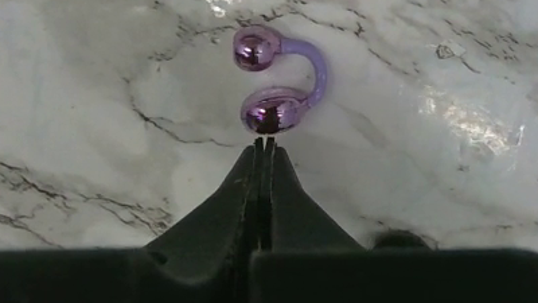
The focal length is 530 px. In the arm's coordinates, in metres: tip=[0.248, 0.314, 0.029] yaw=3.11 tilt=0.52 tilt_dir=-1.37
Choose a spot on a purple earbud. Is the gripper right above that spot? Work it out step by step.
Purple earbud: at (273, 111)
Going straight down, the gripper lands at: (271, 141)
Offset right in the picture ≈ 0.001 m
Offset up in the picture ≈ 0.010 m
Picture right, in the arm's axes = (cos(yaw), sin(yaw)) = (cos(3.11), sin(3.11)) = (-1.000, 0.032)
Picture up, in the arm's axes = (-sin(yaw), cos(yaw)) = (-0.032, -1.000)
Move = offset right × picture right + offset up × picture up = 0.001 × (-1.000, 0.032) + 0.010 × (-0.032, -1.000) = (-0.001, -0.010) m
New position = tip + move = (0.248, 0.314) + (-0.001, -0.010) = (0.247, 0.304) m
Length of the move = √((-0.001)² + (-0.010)²) = 0.010 m
Lined up (within 0.02 m)? 0.010 < 0.02, so yes
